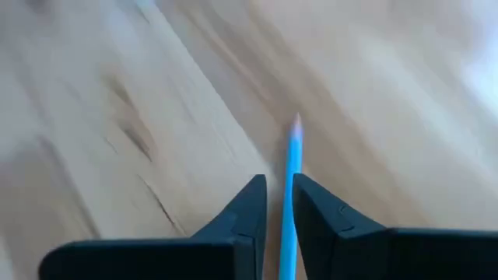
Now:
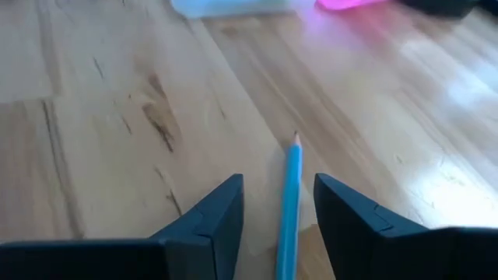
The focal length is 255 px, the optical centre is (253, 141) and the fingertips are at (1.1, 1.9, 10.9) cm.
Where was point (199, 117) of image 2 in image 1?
[167, 122]
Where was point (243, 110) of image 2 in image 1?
[207, 104]
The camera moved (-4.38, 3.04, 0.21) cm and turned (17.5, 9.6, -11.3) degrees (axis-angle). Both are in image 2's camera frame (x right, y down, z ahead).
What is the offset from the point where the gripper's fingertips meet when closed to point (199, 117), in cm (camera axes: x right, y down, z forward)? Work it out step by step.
Match in image 1: (167, 122)
Lens distortion: small
Without the rotation = (167, 122) rotated by (-17.5, -9.6, 11.3) degrees = (112, 179)
Disparity in x = 112 - 199 = -87 px
Pixels from centre = 112 - 253 = -141 px
Depth = (focal length * move right - pixels from centre * move ahead) / disparity = (255 * (-4.38) - (-141) * 0.21) / (-87) = (-1116.9 - (-29.61)) / (-87) = -1087.29 / (-87) = 12.5 cm
Right of the camera = (x - centre x) * depth / focal length = (199 - 253) * 12.5 / 255 = -2.6 cm
Down from the camera = (y - centre y) * depth / focal length = (117 - 141) * 12.5 / 255 = -1.2 cm
From the fingertips = (right, down, depth) - fingertips = (-2.6, -1.2, 12.5) - (1.1, 1.9, 10.9) = (-3.7, -3.1, 1.6) cm
Between the fingers? no
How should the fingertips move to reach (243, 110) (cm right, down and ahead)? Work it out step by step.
Match in image 1: (207, 104)
Lens distortion: small
Without the rotation = (207, 104) rotated by (-17.5, -9.6, 11.3) degrees = (162, 169)
Disparity in x = 162 - 243 = -81 px
Pixels from centre = 162 - 253 = -91 px
Depth = (focal length * move right - pixels from centre * move ahead) / disparity = (255 * (-4.38) - (-91) * 0.21) / (-81) = (-1116.9 - (-19.11)) / (-81) = -1097.79 / (-81) = 13.6 cm
Right of the camera = (x - centre x) * depth / focal length = (243 - 253) * 13.6 / 255 = -0.5 cm
Down from the camera = (y - centre y) * depth / focal length = (110 - 141) * 13.6 / 255 = -1.7 cm
From the fingertips = (right, down, depth) - fingertips = (-0.5, -1.7, 13.6) - (1.1, 1.9, 10.9) = (-1.6, -3.6, 2.7) cm
Between the fingers? no
